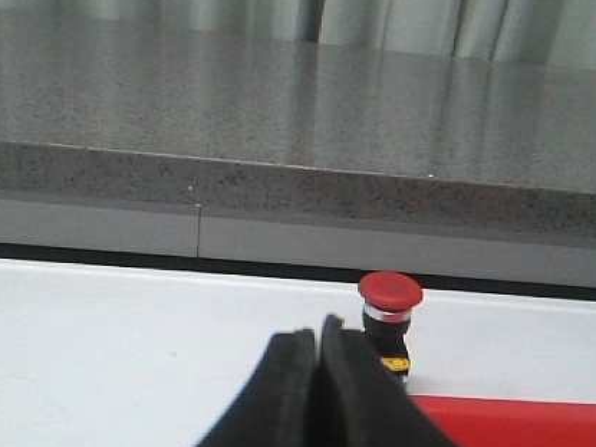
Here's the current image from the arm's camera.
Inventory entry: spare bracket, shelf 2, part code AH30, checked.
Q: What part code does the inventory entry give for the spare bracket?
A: Part code AH30
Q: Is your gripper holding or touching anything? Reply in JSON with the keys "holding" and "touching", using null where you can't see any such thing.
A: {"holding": null, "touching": null}
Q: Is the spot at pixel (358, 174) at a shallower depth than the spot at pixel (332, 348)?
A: no
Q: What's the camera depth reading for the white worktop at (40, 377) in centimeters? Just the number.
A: 43.6
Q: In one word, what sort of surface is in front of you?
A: Counter
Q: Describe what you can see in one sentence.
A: A small black item with a red round top and a yellow band stands on a white surface beside a flat red object, with a speckled grey stone slab behind and dark, blurry gripper fingers at the bottom.
